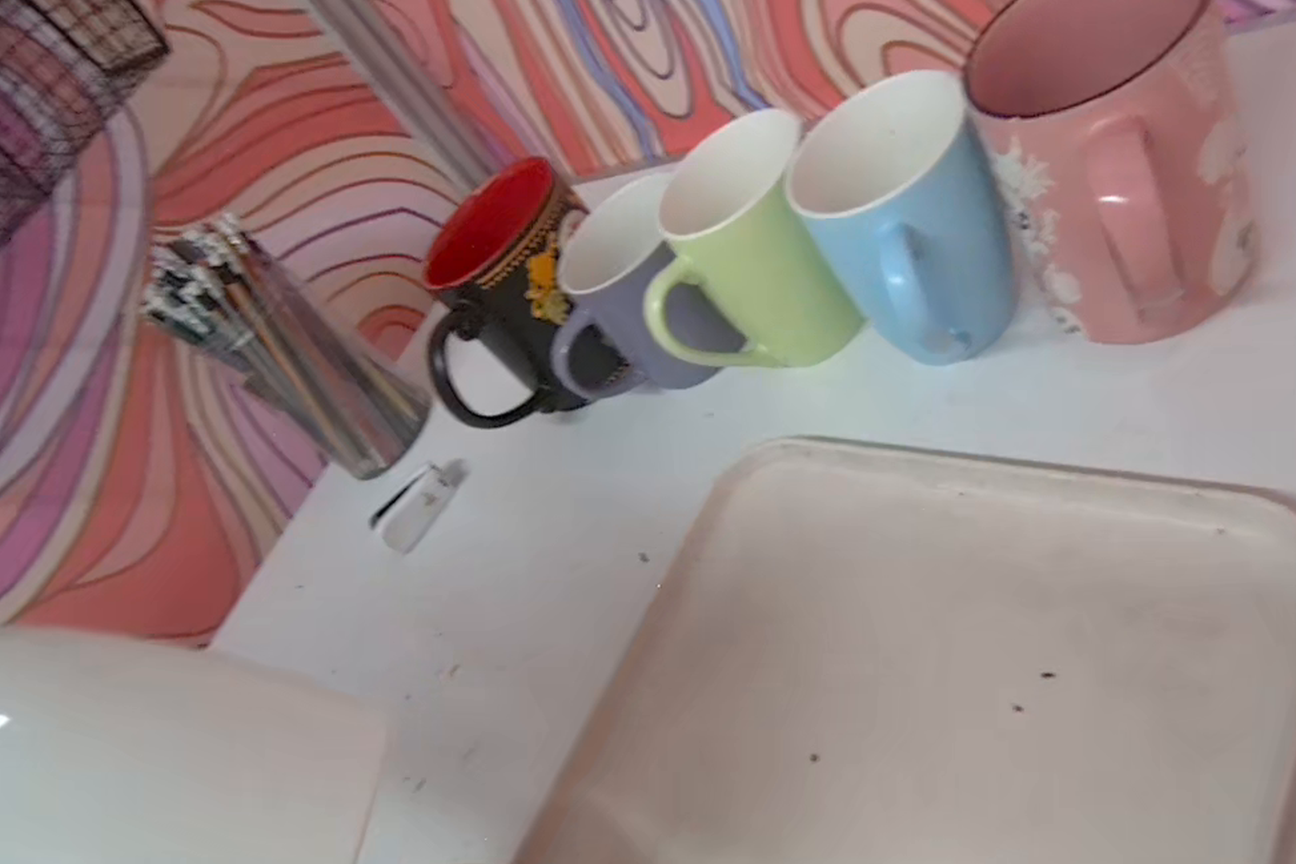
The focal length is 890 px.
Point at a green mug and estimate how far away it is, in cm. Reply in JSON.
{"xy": [743, 248], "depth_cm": 41.8}
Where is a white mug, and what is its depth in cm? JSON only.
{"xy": [59, 824], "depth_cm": 18.2}
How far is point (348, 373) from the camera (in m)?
0.65
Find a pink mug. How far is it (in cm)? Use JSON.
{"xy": [1071, 148], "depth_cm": 30.5}
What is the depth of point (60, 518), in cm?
67.1
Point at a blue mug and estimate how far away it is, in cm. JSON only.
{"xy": [938, 230], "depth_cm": 36.2}
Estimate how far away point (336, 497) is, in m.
0.71
